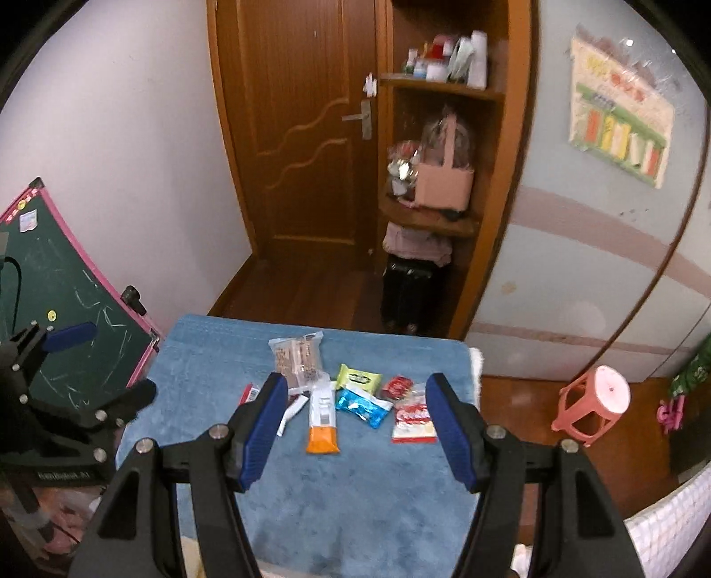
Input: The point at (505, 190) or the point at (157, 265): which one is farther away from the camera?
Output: The point at (157, 265).
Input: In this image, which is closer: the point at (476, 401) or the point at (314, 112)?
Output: The point at (476, 401).
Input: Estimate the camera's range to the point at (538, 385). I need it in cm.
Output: Approximately 109.2 cm.
